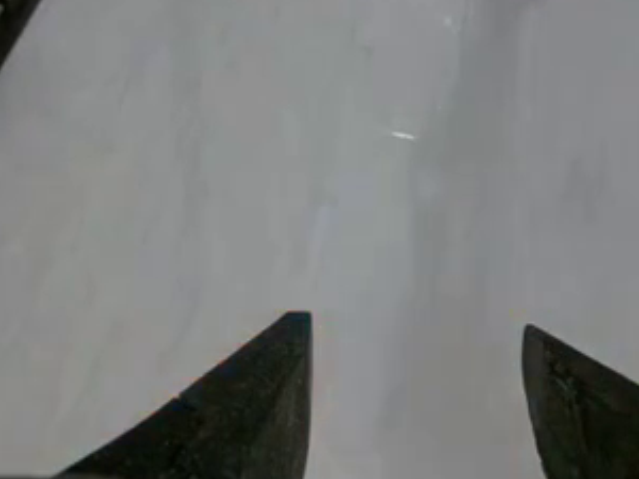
the depth at the spot at pixel (341, 18), in cm?
=> 44.9 centimeters
Estimate depth: the spot at pixel (341, 203). Give it in cm.
=> 37.3 centimeters
Is the spot at pixel (563, 24) more remote from the camera than the spot at pixel (556, 465)?
=> Yes
How far off is the spot at pixel (395, 62) from the spot at pixel (563, 24), in cm?
=> 13.2 centimeters
What is the distance between the camera and the spot at pixel (184, 96), in cm?
=> 40.0 centimeters
I want to know how far the spot at pixel (226, 465) is from the camera. Give it in cm.
=> 6.3 centimeters
